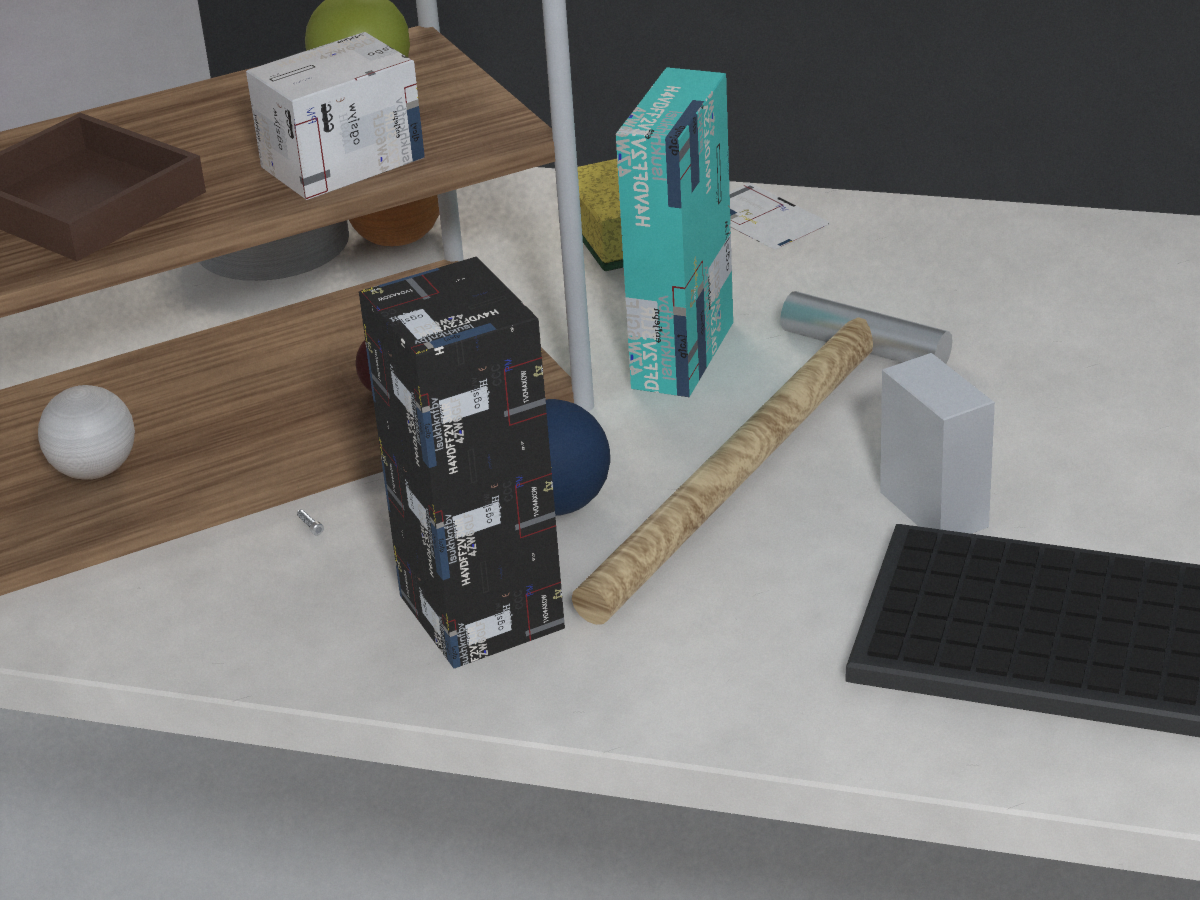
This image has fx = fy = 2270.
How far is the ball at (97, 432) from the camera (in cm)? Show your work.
True size ≈ 5.6 cm
Endpoints: (38, 432), (134, 432)
Size in the image = 134 - 38 = 96 px
Distance from the camera = focal length * true size / size in the image = 2270 * 5.6 / 96 = 132.4 cm
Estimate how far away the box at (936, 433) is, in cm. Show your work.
True size ≈ 9.6 cm
Endpoints: (934, 528), (939, 359)
Size in the image = sqrt((939 - 934)^2 + (528 - 359)^2) = 169 px
Distance from the camera = focal length * true size / size in the image = 2270 * 9.6 / 169 = 128.9 cm
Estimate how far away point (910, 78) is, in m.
1.828
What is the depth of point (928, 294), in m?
1.522
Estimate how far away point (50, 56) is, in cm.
357.8
